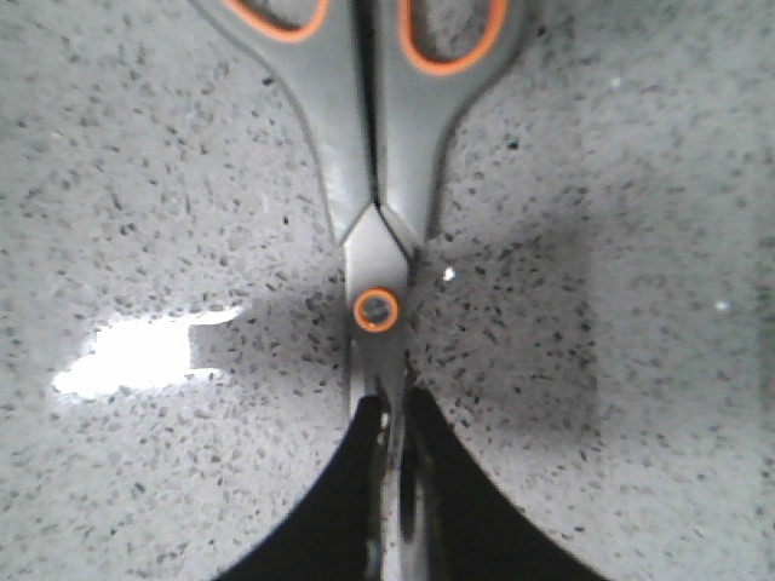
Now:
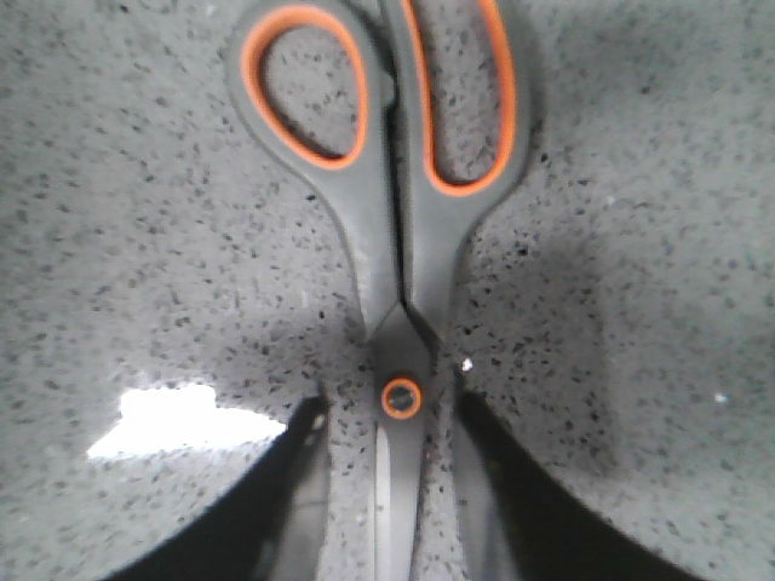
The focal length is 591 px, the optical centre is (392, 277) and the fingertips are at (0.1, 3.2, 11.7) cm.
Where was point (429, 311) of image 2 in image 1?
[407, 213]
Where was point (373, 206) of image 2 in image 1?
[340, 88]
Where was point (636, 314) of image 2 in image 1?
[637, 215]
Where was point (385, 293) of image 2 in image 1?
[357, 192]
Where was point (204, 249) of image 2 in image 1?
[145, 145]
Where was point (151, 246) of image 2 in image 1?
[84, 141]
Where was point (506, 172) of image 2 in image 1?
[497, 47]
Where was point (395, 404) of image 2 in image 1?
[369, 317]
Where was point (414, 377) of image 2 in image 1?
[390, 287]
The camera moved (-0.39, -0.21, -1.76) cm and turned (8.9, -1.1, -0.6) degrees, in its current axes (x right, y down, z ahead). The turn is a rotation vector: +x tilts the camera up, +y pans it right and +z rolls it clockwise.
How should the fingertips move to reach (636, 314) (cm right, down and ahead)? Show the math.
Match in image 1: (637, 215)
Lens distortion: small
With the camera's turn undone = (637, 215) rotated by (-8.9, 1.1, 0.6) degrees = (650, 310)
Disparity in x = 650 - 636 = 14 px
Pixels from centre = 650 - 392 = 258 px
Depth = (focal length × move right - pixels from centre × move ahead) / disparity = (591 × (-0.39) - 258 × (-1.76)) / 14 = (-230.49 - (-454.08)) / 14 = 223.59 / 14 = 16.0 cm
Right of the camera = (x - centre x) × depth / focal length = (636 - 392) × 16.0 / 591 = 6.6 cm
Down from the camera = (y - centre y) × depth / focal length = (314 - 277) × 16.0 / 591 = 1.0 cm
From the fingertips = (right, down, depth) - fingertips = (6.6, 1.0, 16.0) - (0.1, 3.2, 11.7) = (6.5, -2.2, 4.3) cm
Between the fingers? no
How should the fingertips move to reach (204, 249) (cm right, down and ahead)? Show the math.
Match in image 1: (145, 145)
Lens distortion: small
With the camera's turn undone = (145, 145) rotated by (-8.9, 1.1, 0.6) degrees = (164, 237)
Disparity in x = 164 - 204 = -40 px
Pixels from centre = 164 - 392 = -228 px
Depth = (focal length × move right - pixels from centre × move ahead) / disparity = (591 × (-0.39) - (-228) × (-1.76)) / (-40) = (-230.49 - 401.28) / (-40) = -631.77 / (-40) = 15.8 cm
Right of the camera = (x - centre x) × depth / focal length = (204 - 392) × 15.8 / 591 = -5.0 cm
Down from the camera = (y - centre y) × depth / focal length = (249 - 277) × 15.8 / 591 = -0.7 cm
From the fingertips = (right, down, depth) - fingertips = (-5.0, -0.7, 15.8) - (0.1, 3.2, 11.7) = (-5.1, -3.9, 4.1) cm
Between the fingers? no
